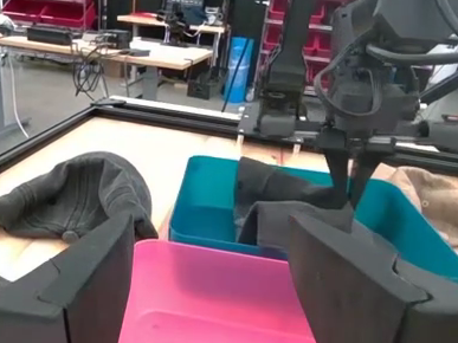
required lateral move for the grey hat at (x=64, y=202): Left
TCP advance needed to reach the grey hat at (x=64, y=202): 30cm
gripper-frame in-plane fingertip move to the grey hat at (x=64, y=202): Left by 14cm; down by 13cm
